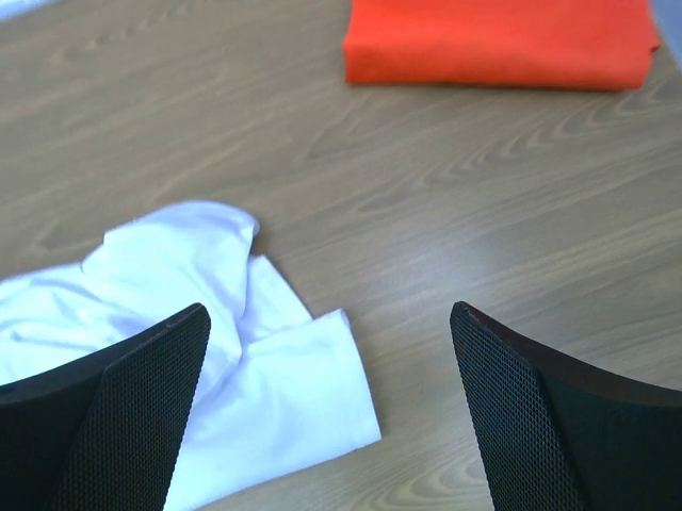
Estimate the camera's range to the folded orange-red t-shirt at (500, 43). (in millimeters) Estimated at 314 millimeters.
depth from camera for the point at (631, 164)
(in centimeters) I'd estimate 32.2 centimeters.
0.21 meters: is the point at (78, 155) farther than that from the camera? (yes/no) yes
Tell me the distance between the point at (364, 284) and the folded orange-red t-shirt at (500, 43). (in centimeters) Close to 21.1 centimeters.
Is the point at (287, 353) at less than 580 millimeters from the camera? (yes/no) yes
